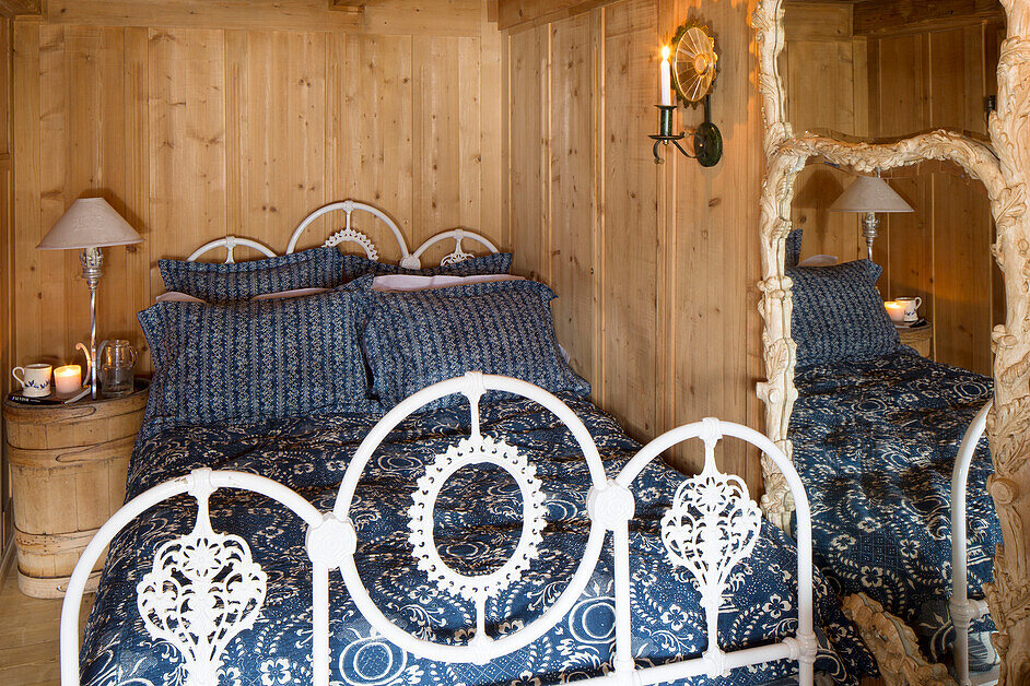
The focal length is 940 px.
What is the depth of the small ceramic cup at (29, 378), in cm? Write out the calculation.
Opposite edges: (11, 371), (52, 371)
True size ≈ 14.0 cm
Size in pixels = 52 - 11 = 41 px
Distance = focal length * true size / size in pixels = 940 * 14.0 / 41 = 321.0 cm
